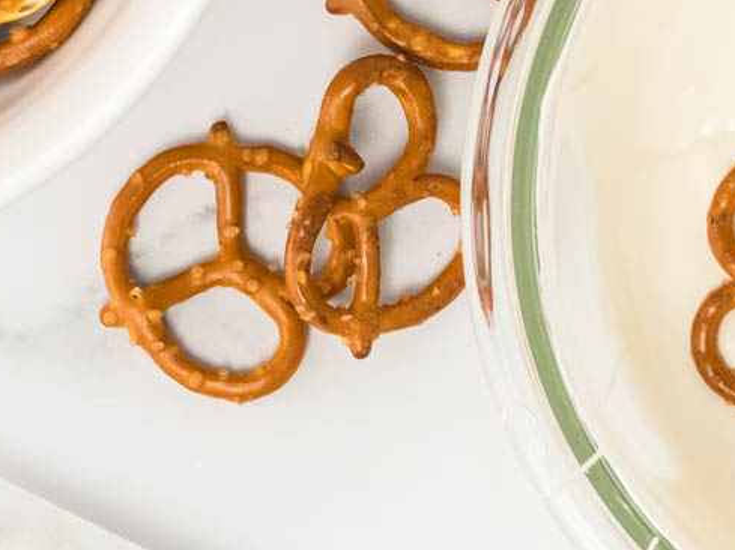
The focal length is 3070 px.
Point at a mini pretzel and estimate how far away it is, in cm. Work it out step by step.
Position in the image: (369, 209)
Edge pixels: (358, 358), (382, 51)
Span in pixels = sqrt((382 - 358)^2 + (358 - 51)^2) = 308 px
Actual span: about 5.4 cm
Depth = focal length * actual span / span in pixels = 3070 * 5.4 / 308 = 53.8 cm
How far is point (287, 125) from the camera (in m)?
0.553
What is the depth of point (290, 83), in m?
0.551
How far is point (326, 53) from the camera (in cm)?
55.0
